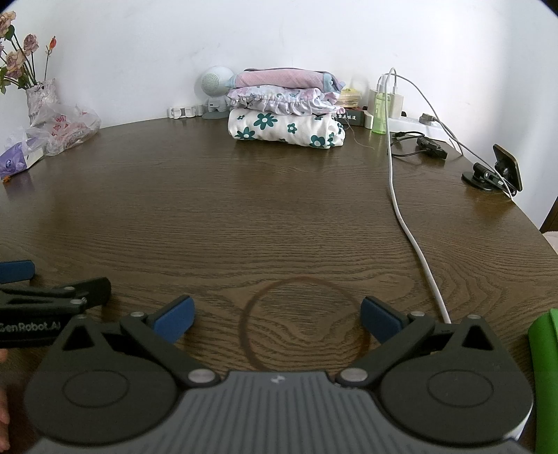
Tell me how far into the scene point [91, 262] sits, measured from the camera. Roughly 19.1 centimeters.
So how far away from us is point [113, 244] in this picture? Somewhere near 21.1 centimeters.
depth of point [397, 187] 30.3 centimeters.
Which one is less deep in the scene, point [242, 119] or point [234, 305]? Point [234, 305] is nearer.
In this image, which is closer: point [478, 86] or point [490, 203]? Point [490, 203] is closer.
how far away is point [397, 187] from point [91, 262] Approximately 35.2 centimeters.
